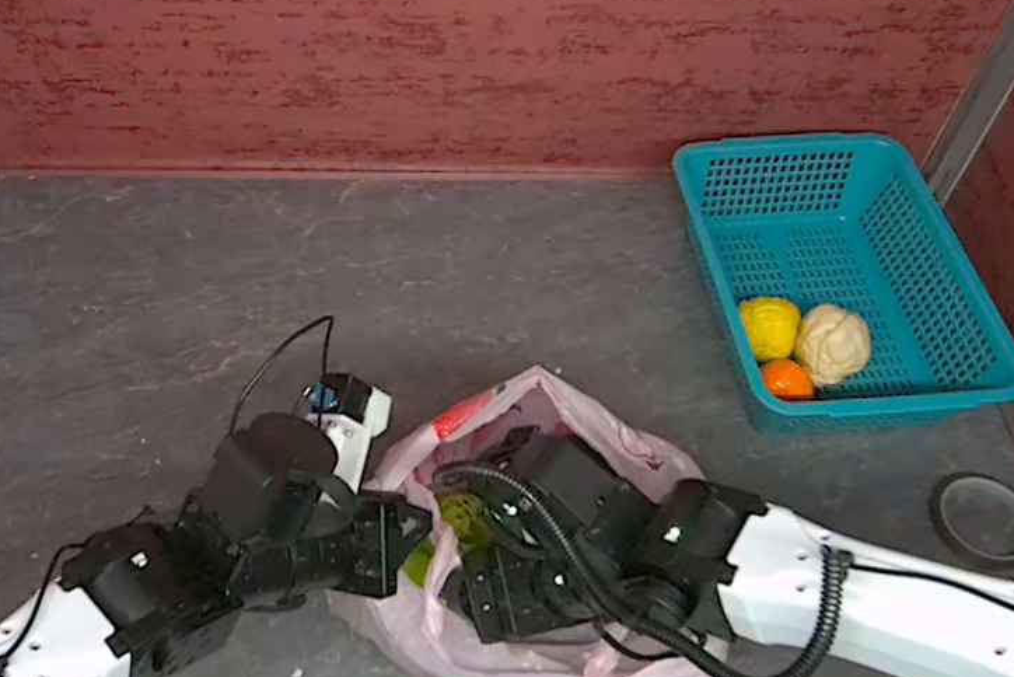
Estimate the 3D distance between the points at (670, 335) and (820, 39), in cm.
36.7
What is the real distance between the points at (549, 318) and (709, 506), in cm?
52.6
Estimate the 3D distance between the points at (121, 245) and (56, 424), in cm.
23.7
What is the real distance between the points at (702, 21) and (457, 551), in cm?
66.0
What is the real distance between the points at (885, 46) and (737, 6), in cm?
18.6
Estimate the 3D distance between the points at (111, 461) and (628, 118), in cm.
69.9
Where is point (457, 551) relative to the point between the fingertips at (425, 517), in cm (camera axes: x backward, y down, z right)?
3.8, 1.5, 2.3
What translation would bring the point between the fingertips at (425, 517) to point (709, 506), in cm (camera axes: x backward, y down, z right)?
17.7, -4.9, 16.4
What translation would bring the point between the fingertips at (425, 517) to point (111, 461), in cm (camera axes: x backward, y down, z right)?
-21.8, -0.3, -30.3
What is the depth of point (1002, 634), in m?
0.473
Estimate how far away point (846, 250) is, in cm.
117.0
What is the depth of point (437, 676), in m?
0.735
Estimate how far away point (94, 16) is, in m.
1.096
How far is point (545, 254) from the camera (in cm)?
117.3
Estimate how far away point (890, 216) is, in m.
1.134
